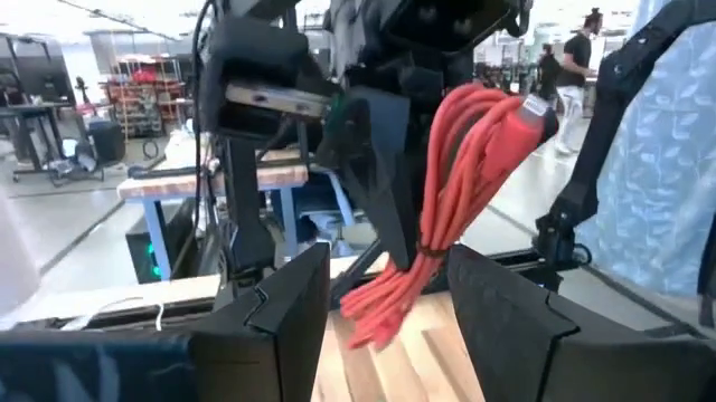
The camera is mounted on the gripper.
Which of these two is further from the camera: pixel x=396, y=185, pixel x=19, y=61? Return JSON. -> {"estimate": "pixel x=19, y=61"}
How far is it from pixel x=517, y=144 over to pixel x=49, y=237? I need it in meters. No need to be exact. Return JSON. -> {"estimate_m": 4.14}
Is pixel x=503, y=295 out past 0.2 m from the camera? Return JSON. -> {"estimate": false}
Which is nearer in depth, pixel x=247, y=140 or pixel x=49, y=237? Return JSON. -> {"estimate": "pixel x=247, y=140"}
distance camera pixel x=693, y=49
I need it in meters. No need to be exact. Return JSON. -> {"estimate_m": 1.68}
Could you check if pixel x=517, y=144 is closer to the camera than 0.21 m? Return JSON. -> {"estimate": true}
how far between pixel x=503, y=295 and pixel x=693, y=49
I need it in meters. No need to be exact. Return JSON. -> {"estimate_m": 2.34}
Now find how far pixel x=19, y=61 is from pixel x=396, y=185. I need it in meters. No need to be exact. Return JSON. -> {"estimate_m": 6.46}
